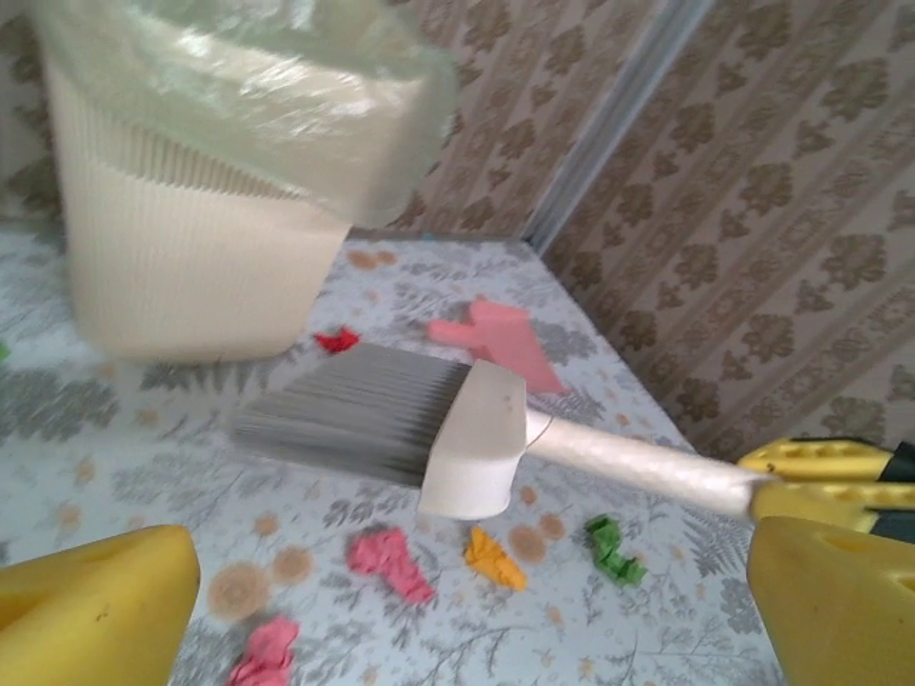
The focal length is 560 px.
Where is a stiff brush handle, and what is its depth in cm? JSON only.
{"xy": [719, 486], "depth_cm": 23.0}
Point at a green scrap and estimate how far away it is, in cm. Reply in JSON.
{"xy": [624, 570], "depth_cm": 53.9}
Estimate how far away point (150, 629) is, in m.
0.081
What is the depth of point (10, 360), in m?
0.436
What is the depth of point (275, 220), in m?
0.419
